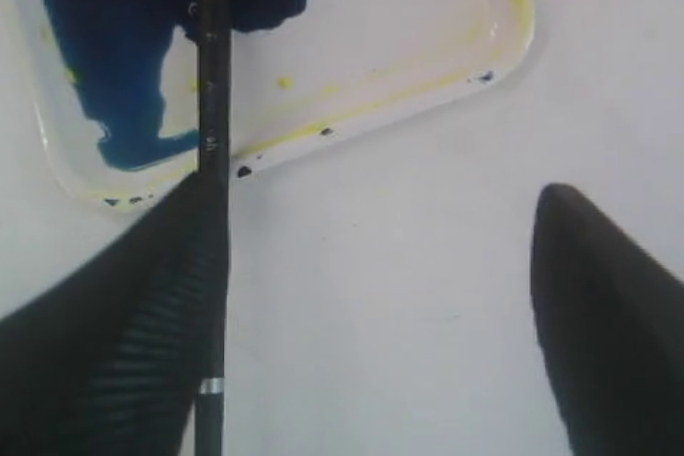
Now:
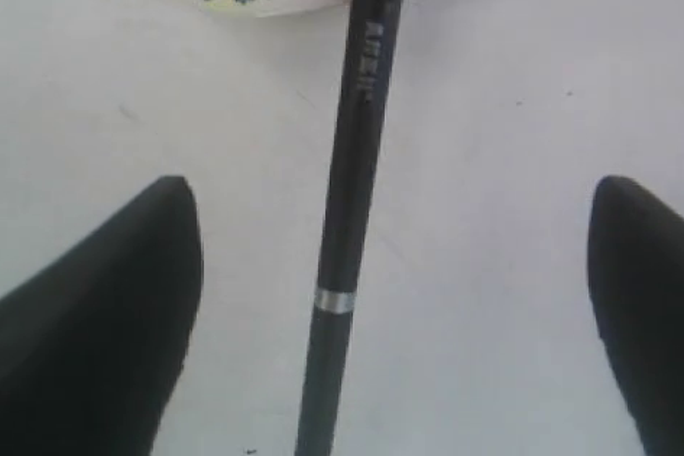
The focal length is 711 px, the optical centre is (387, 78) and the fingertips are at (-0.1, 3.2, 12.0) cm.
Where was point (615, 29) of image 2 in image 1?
[365, 176]
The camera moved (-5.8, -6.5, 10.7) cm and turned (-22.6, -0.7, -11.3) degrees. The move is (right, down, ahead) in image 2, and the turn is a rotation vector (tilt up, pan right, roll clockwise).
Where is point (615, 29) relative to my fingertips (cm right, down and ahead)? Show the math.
Same point in image 1: (365, 176)
Lens distortion: small
Without the rotation = (365, 176) rotated by (22.6, 0.7, 11.3) degrees = (382, -113)
Disparity in x = 382 - 615 = -233 px
Pixels from centre = 382 - 387 = -5 px
Depth = (focal length * move right - pixels from centre * move ahead) / disparity = (711 * (-5.8) - (-5) * 10.7) / (-233) = (-4123.8 - (-53.5)) / (-233) = -4070.3 / (-233) = 17.5 cm
Right of the camera = (x - centre x) * depth / focal length = (615 - 387) * 17.5 / 711 = 5.6 cm
Down from the camera = (y - centre y) * depth / focal length = (29 - 78) * 17.5 / 711 = -1.2 cm
Offset = (right, down, depth) - fingertips = (5.6, -1.2, 17.5) - (-0.1, 3.2, 12.0) = (5.7, -4.4, 5.5) cm
Between the fingers? no
